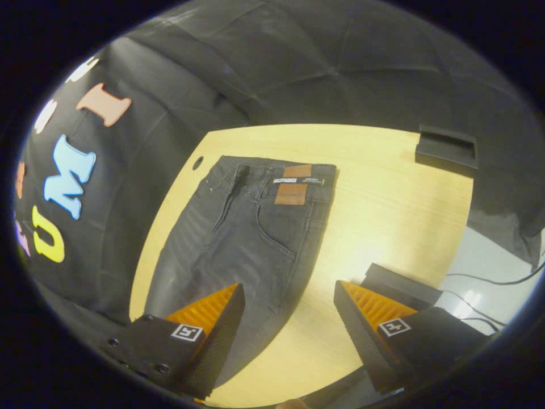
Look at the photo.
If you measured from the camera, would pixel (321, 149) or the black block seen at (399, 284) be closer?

black block seen at (399, 284)

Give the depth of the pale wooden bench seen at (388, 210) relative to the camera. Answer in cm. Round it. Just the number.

16

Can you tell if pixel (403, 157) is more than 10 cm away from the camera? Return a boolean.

true

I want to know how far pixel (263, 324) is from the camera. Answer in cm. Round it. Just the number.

16

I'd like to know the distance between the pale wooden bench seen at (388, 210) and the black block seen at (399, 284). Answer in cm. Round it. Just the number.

8

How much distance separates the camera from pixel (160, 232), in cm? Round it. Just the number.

54

